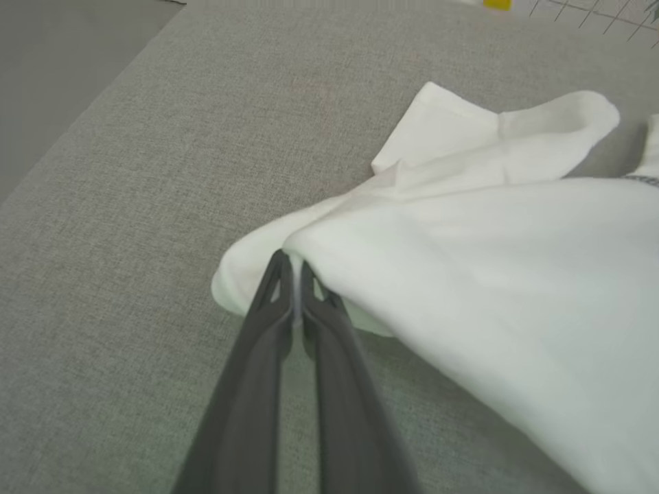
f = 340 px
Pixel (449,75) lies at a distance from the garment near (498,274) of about 0.146 m.
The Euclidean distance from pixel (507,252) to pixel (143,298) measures 0.171 m.
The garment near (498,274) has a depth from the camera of 0.164 m.
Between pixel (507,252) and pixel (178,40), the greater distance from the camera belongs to pixel (178,40).
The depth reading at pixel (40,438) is 0.119 m.
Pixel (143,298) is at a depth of 0.146 m.
